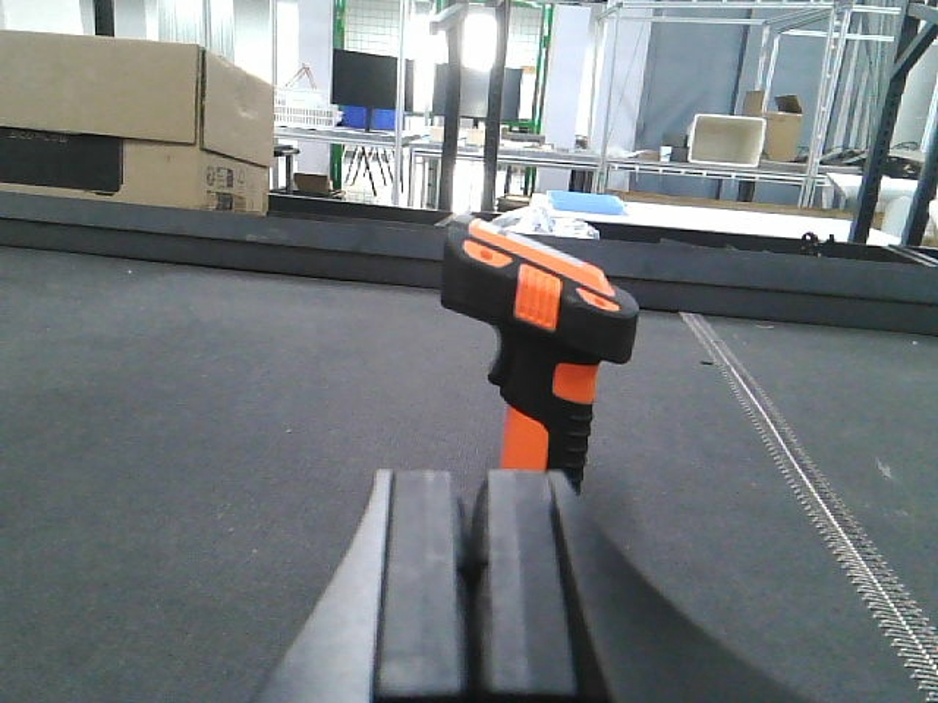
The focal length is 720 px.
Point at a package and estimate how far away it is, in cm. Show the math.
Pixel: (125, 120)
Edge pixels: (127, 201), (140, 42)
Size in pixels = √((140 − 127)² + (201 − 42)²) = 160 px
Real size ≈ 21.6 cm
Distance = focal length × real size / size in pixels = 720 × 21.6 / 160 = 97.2 cm
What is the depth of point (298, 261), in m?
1.011
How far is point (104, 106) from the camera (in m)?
1.003
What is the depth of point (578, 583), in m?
0.088
